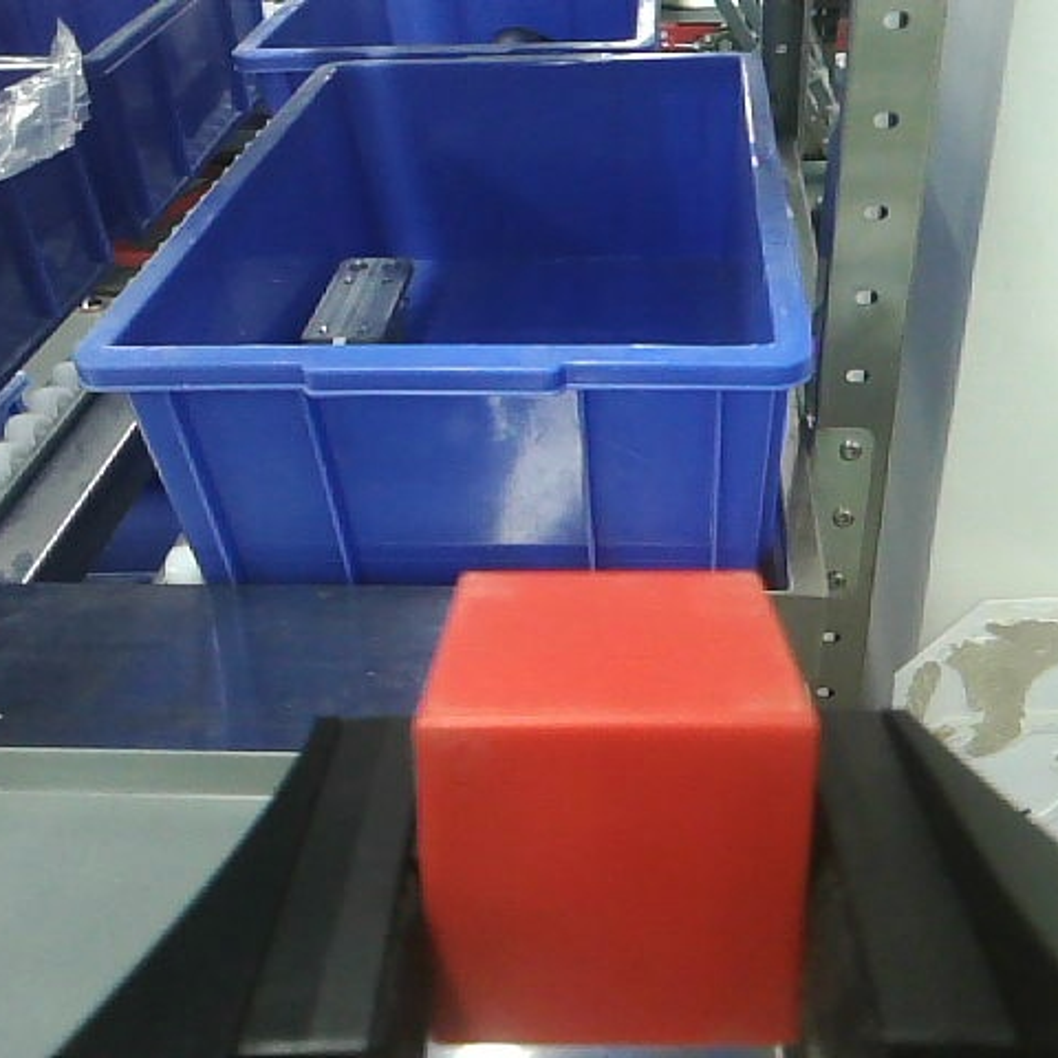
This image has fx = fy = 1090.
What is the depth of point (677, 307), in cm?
85.1
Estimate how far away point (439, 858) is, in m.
0.09
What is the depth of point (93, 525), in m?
0.66
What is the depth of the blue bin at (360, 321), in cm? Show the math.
True size ~ 33.8 cm
Endpoints: (94, 329), (806, 310)
Size in pixels = sqrt((806 - 94)**2 + (329 - 310)**2) = 712 px
Depth = focal length * true size / size in pixels = 1090 * 33.8 / 712 = 51.7 cm
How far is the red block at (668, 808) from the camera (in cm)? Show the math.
True size ~ 3.3 cm
Endpoints: (419, 808), (812, 808)
Size in pixels = 812 - 419 = 393 px
Depth = focal length * true size / size in pixels = 1090 * 3.3 / 393 = 9.2 cm
